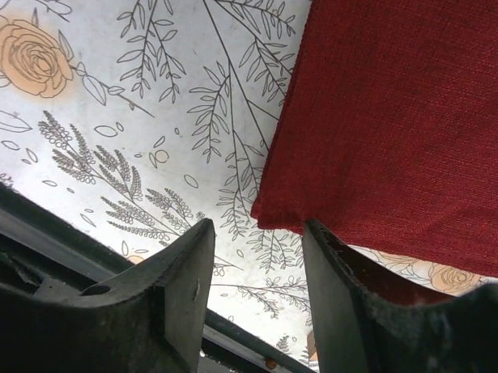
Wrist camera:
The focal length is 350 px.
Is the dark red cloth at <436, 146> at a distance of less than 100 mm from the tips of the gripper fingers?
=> Yes.
